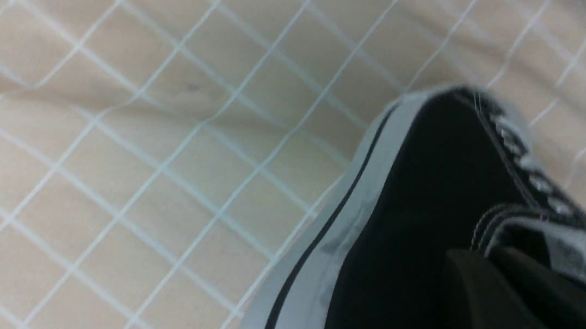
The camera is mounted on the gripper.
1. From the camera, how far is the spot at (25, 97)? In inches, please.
12.0 inches.
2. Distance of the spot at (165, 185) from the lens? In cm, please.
Estimated at 31.6 centimeters.
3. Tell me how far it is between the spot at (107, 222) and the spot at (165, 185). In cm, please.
Close to 4.1 centimeters.
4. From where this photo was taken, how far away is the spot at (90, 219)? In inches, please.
The depth is 12.0 inches.
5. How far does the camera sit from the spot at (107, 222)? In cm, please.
The spot at (107, 222) sits about 30.6 centimeters away.
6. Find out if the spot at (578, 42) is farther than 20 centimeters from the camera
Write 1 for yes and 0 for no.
1
